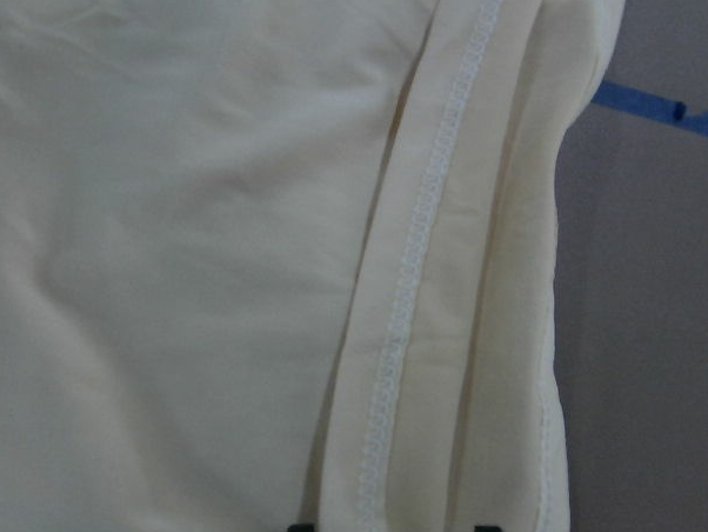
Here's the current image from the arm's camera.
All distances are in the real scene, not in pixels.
[request] how far the spot at (x=353, y=526) from the spot at (x=706, y=340)
[reply] About 134 millimeters.
[request] Distance from the spot at (x=87, y=390) to the spot at (x=381, y=4)?
[reply] About 163 millimeters.
[request] Is the spot at (x=87, y=390) less than 80 millimeters from the camera?
[reply] Nope.
[request] The spot at (x=381, y=4) is less than 310 millimeters from camera, true?
[reply] Yep.
[request] Which lies at the greater depth: the spot at (x=353, y=526) or the spot at (x=706, y=340)?
[reply] The spot at (x=706, y=340).
[request] What's the distance from my viewpoint to the spot at (x=286, y=446)?
[reply] About 164 millimeters.
